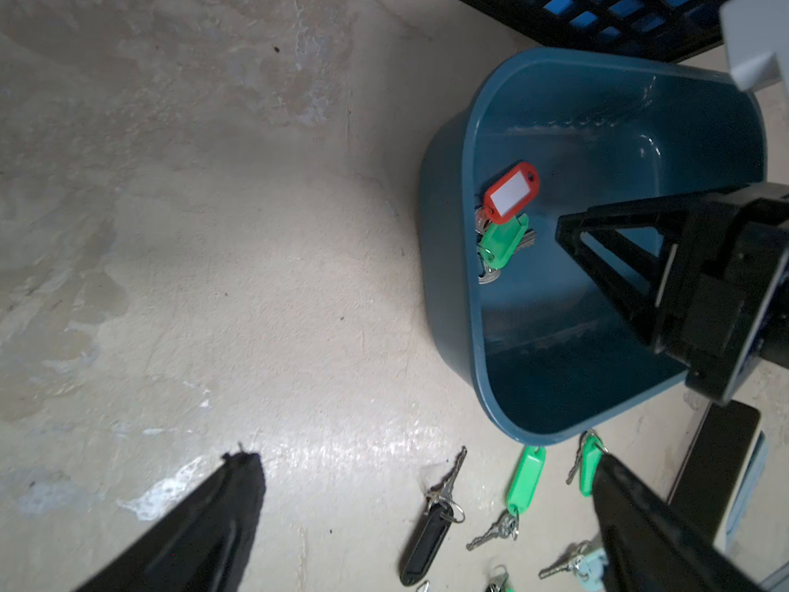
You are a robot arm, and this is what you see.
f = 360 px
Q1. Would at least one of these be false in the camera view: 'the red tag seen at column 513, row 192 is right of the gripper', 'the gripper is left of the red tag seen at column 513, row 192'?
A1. no

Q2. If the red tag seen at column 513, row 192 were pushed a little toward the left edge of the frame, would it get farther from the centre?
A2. no

